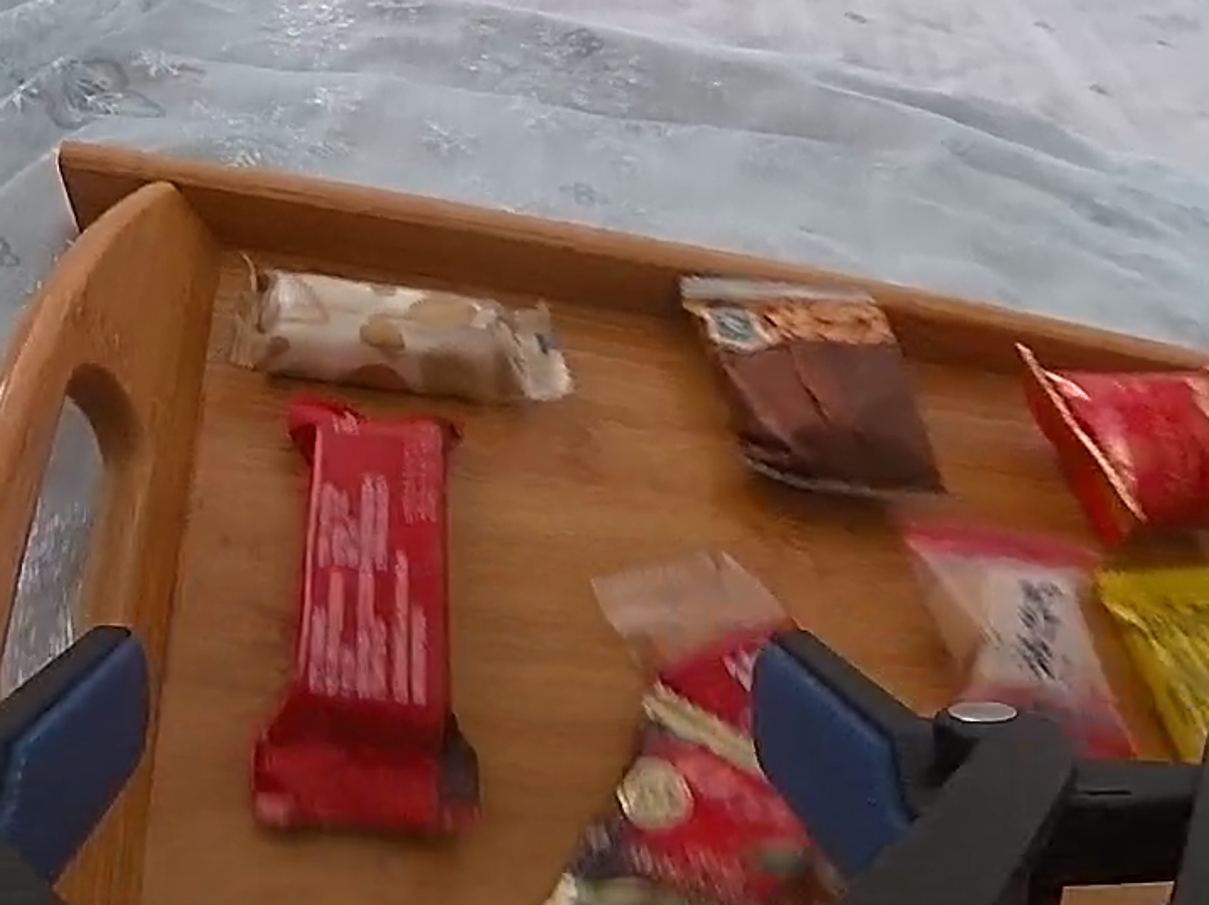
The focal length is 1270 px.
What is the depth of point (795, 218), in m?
0.401
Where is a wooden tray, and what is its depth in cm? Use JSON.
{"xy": [128, 361], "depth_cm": 24.3}
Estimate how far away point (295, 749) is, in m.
0.197
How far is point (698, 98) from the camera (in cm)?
43.5
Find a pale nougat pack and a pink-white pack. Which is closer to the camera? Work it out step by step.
Pale nougat pack: pixel (398, 329), depth ~ 27.3 cm
Pink-white pack: pixel (1014, 631), depth ~ 23.2 cm
Depths: 23.2 < 27.3
Answer: pink-white pack
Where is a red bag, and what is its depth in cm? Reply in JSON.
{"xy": [1160, 439], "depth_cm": 28.9}
